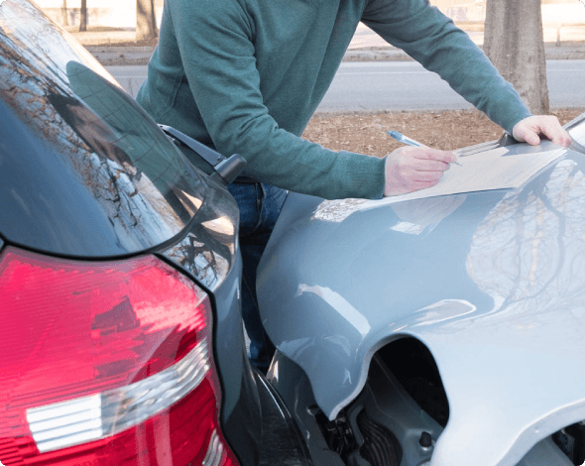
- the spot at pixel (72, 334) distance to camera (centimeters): 91
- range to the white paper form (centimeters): 140
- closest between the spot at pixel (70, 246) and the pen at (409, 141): spot at pixel (70, 246)
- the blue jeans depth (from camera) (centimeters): 161
